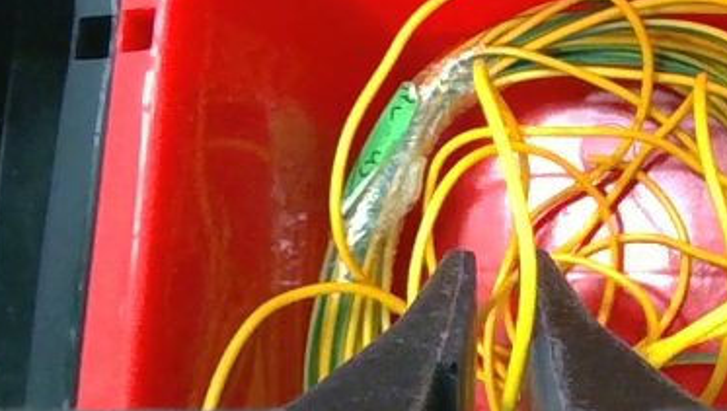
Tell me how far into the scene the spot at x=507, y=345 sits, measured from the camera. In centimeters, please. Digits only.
16.9
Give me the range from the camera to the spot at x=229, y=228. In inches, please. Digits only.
5.6
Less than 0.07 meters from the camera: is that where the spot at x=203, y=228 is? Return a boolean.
False
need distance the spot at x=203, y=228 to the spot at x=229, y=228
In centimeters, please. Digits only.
0.6
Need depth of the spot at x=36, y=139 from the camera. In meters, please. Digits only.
0.248
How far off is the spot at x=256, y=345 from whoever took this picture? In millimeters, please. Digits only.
145
